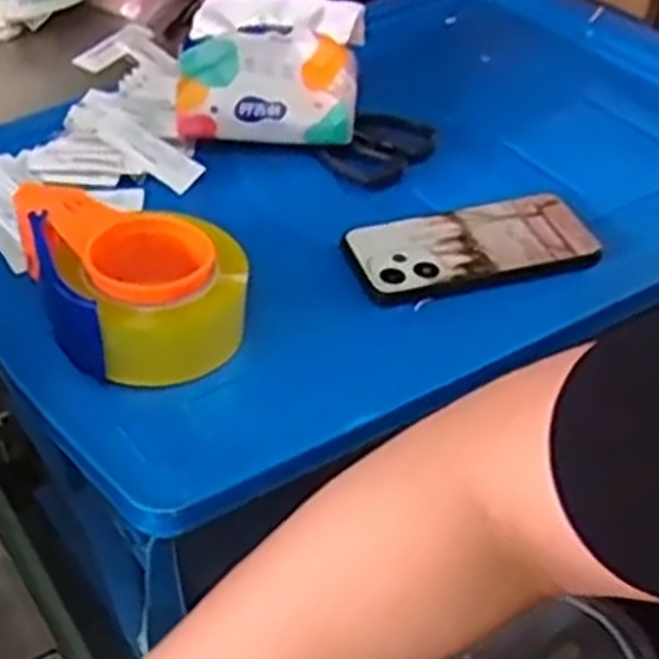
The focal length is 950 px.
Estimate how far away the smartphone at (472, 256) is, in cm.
65.3
